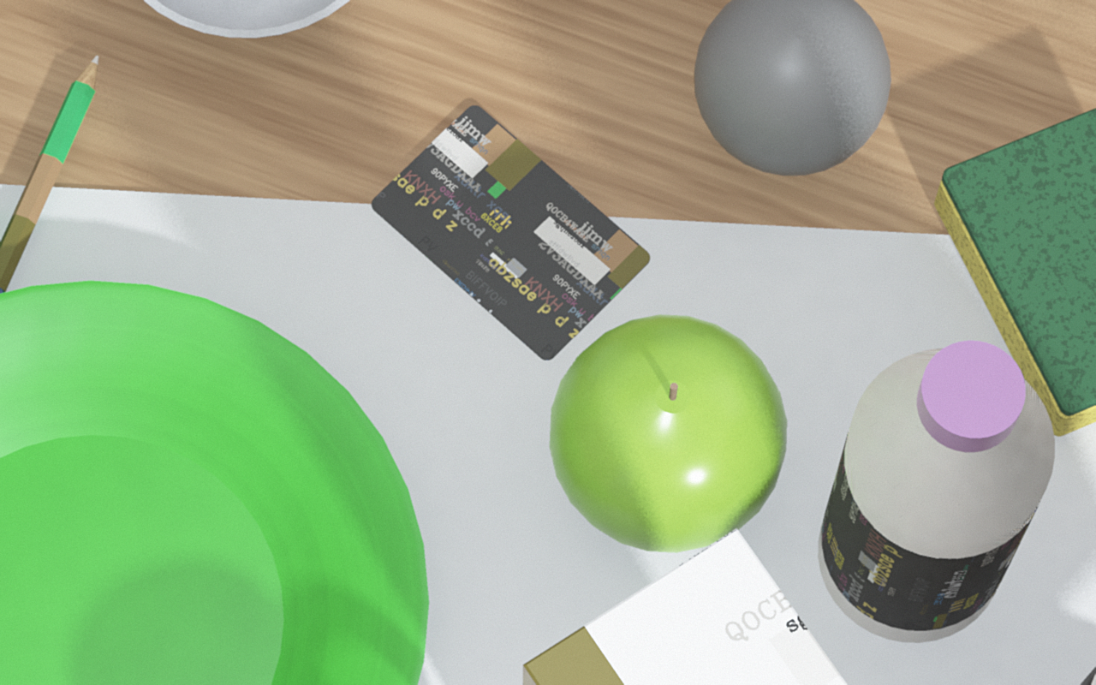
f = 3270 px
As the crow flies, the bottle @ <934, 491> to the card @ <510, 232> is 0.23 m.
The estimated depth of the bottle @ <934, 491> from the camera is 0.97 m.
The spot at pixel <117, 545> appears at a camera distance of 1.09 m.
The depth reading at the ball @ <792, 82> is 1.09 m.
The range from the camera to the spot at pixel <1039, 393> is 1.11 m.
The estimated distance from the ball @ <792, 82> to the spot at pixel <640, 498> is 0.15 m.
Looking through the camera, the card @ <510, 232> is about 1.14 m away.
